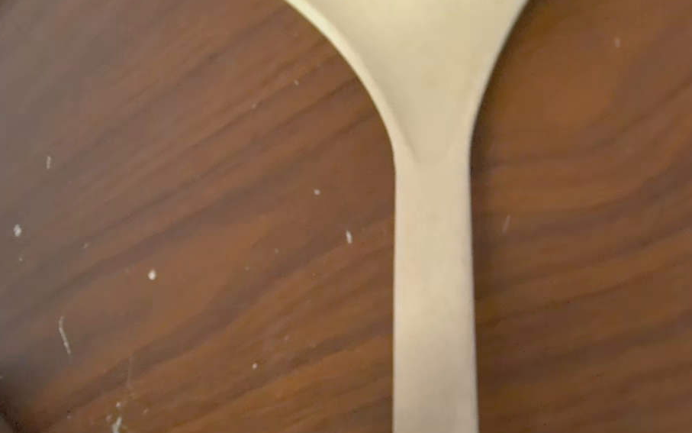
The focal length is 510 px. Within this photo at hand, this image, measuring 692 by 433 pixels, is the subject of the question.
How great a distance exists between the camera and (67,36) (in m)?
0.218

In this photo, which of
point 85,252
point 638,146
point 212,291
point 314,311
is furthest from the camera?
point 85,252

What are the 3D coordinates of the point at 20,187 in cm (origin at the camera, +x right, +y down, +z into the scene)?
(-12.7, -0.8, 21.6)

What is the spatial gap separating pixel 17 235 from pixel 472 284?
18.4 cm

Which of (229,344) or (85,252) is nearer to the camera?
(229,344)

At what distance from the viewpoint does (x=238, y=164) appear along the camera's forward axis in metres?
0.155

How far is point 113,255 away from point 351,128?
0.310 feet

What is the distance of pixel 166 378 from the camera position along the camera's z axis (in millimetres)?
153

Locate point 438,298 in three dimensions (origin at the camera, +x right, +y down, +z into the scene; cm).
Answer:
(1.9, 1.5, 9.9)

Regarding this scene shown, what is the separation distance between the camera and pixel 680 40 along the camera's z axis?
0.099m

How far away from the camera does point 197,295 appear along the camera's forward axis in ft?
0.502

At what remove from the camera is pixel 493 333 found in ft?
0.343

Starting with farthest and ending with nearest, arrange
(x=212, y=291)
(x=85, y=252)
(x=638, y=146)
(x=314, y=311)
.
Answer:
(x=85, y=252)
(x=212, y=291)
(x=314, y=311)
(x=638, y=146)

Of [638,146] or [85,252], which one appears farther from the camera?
[85,252]

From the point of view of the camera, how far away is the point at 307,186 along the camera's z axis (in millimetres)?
140

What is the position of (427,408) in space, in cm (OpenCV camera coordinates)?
(1.6, 3.4, 9.3)

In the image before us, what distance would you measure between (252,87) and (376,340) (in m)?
0.080

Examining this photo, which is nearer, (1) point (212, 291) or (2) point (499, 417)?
(2) point (499, 417)

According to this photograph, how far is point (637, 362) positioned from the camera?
8.9 centimetres

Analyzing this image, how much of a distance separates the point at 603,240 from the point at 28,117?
8.61 inches

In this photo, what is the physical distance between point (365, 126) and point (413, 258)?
4.3 cm

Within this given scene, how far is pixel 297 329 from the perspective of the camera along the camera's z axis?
13.1 centimetres
